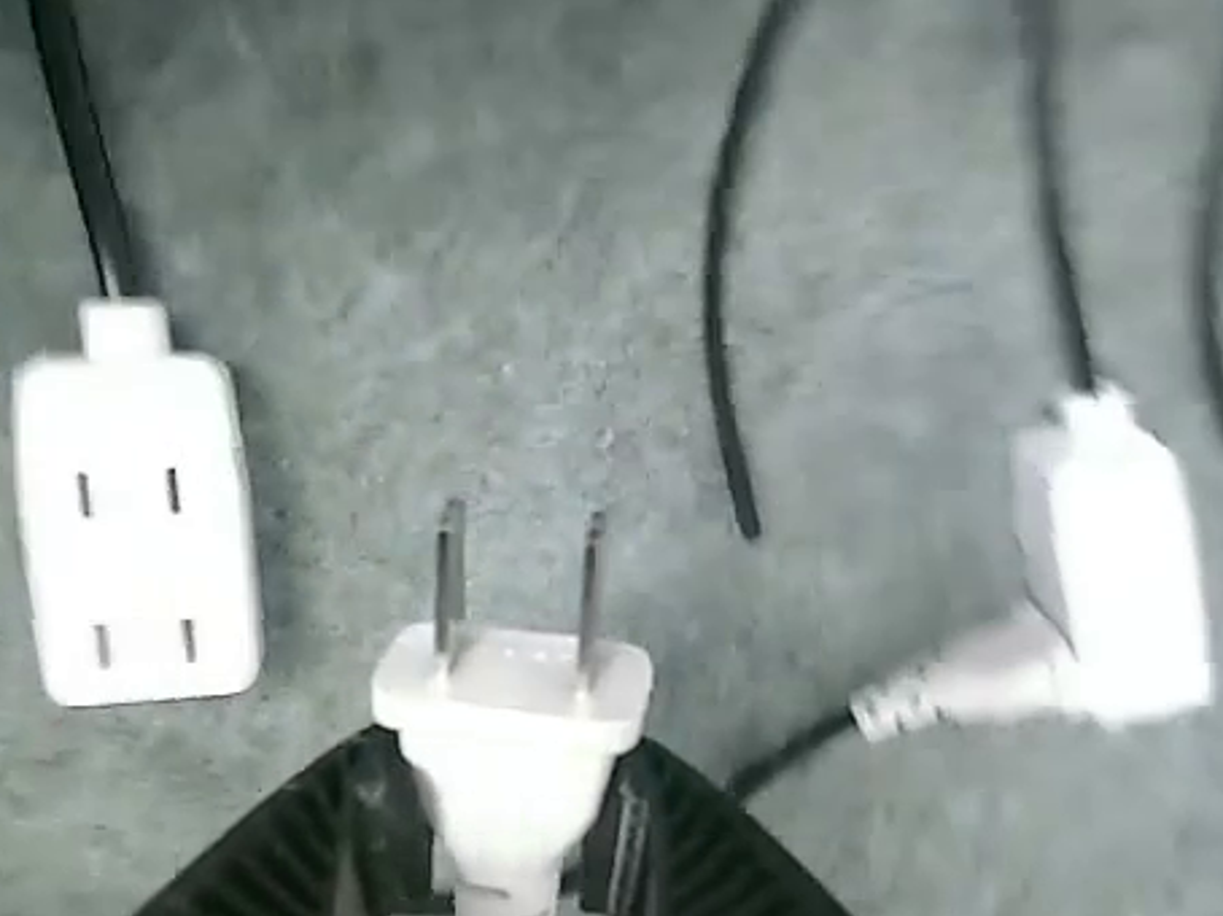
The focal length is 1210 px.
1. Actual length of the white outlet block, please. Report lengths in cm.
5.6 centimetres
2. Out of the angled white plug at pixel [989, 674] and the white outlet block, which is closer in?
The white outlet block
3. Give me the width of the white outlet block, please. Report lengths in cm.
3.1 centimetres
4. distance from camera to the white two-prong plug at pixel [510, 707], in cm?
12.6 centimetres
